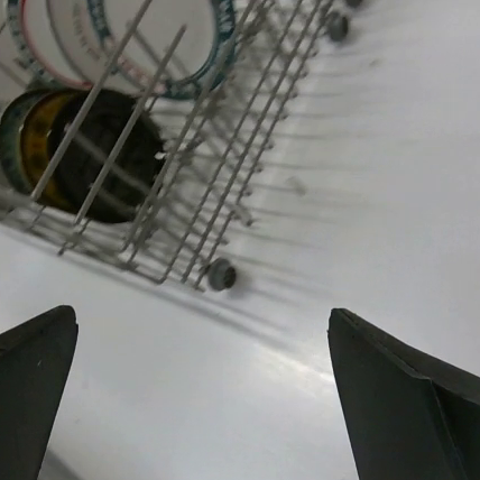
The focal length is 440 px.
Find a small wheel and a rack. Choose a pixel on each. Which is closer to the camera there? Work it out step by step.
Small wheel: at (221, 271), depth ≈ 44.1 cm
Rack: at (219, 134), depth ≈ 54.3 cm
Comparison: 44.1 < 54.3
Closer to the camera: small wheel
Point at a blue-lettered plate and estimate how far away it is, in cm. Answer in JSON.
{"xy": [205, 14], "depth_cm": 55.1}
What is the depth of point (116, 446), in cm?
46.6
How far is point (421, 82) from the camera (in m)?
0.450
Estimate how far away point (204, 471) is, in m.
0.407
